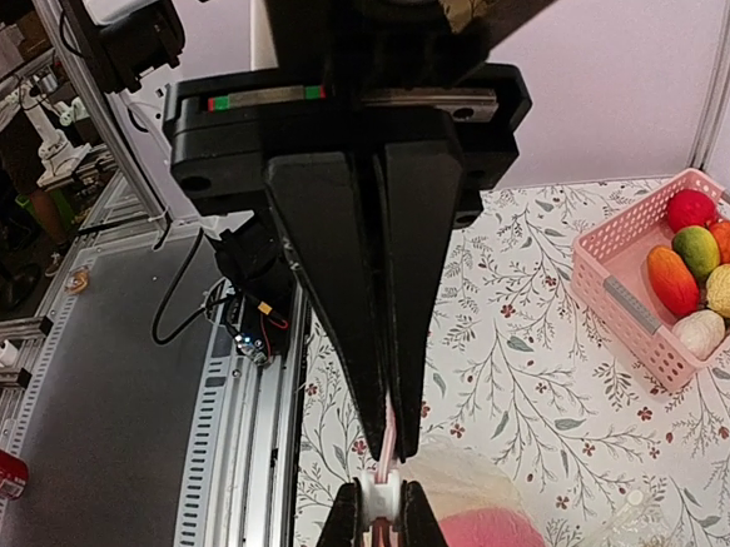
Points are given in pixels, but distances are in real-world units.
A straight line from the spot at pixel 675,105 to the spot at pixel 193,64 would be 786 millimetres long.
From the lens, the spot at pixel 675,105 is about 559 millimetres away.
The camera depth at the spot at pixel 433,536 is 67 millimetres.
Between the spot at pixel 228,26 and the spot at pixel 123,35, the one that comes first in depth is the spot at pixel 123,35.
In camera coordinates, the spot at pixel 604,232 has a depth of 466 millimetres.
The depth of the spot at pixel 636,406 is 383 millimetres.
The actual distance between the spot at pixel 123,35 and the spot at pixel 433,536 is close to 424 millimetres.
